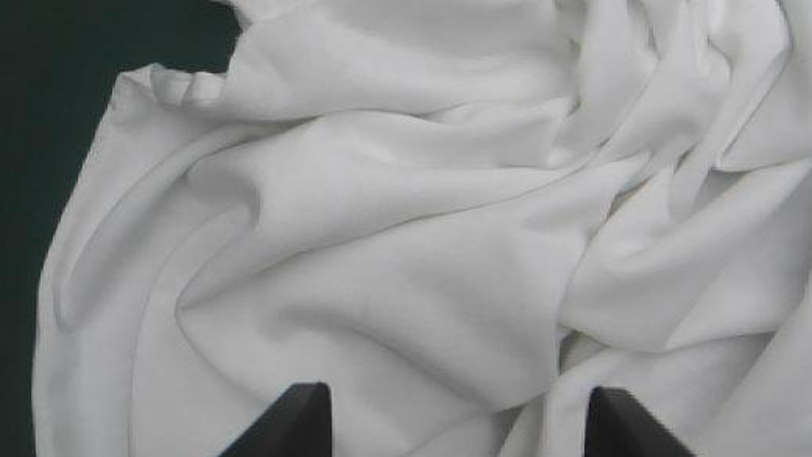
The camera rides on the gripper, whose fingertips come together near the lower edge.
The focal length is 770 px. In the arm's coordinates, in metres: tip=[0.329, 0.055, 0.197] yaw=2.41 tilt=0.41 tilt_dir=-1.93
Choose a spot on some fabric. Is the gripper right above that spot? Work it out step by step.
Fabric: at (518, 156)
Spot straight below the gripper: (510, 351)
Gap right in the picture ≈ 0.002 m
Gap up in the picture ≈ 0.059 m
Picture right, in the arm's axes = (cos(yaw), sin(yaw)) = (cos(2.41), sin(2.41)) = (-0.744, 0.668)
Picture up, in the arm's axes = (-sin(yaw), cos(yaw)) = (-0.668, -0.744)
Move = gap right × picture right + gap up × picture up = 0.002 × (-0.744, 0.668) + 0.059 × (-0.668, -0.744) = (-0.041, -0.043) m
Goal = tip + move = (0.329, 0.055) + (-0.041, -0.043) = (0.288, 0.012) m
Distance to move = √((-0.041)² + (-0.043)²) = 0.059 m
Lined up (within 0.02 m)? 0.059 ≥ 0.02, so no
